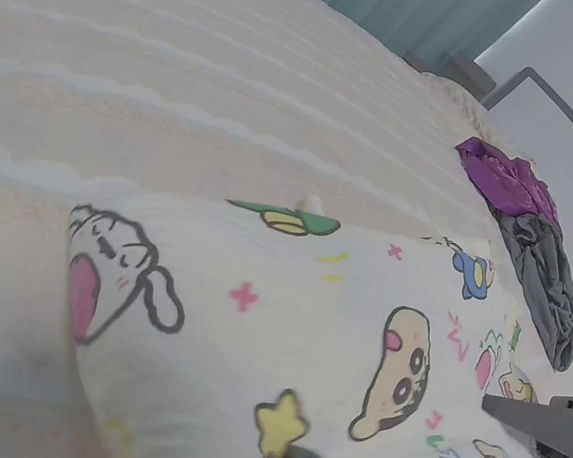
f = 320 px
Operator: How far is the spot at [89, 170] from where the picture was taken?
Robot: 117 millimetres, roughly.
Operator: Work out how far the spot at [210, 172] is from the spot at [316, 37].
Robot: Somewhere around 492 millimetres.
Operator: What's the distance to the spot at [316, 37] from the camera position?
Robot: Around 533 millimetres.
Operator: Estimate the camera's range to the spot at [193, 8].
Robot: It's 307 millimetres away.
Operator: How far is the spot at [193, 8] located from the spot at [89, 170]?
Robot: Best guess: 287 millimetres.
Operator: What is the distance between the camera and the spot at [210, 172]?
Robot: It's 159 millimetres away.
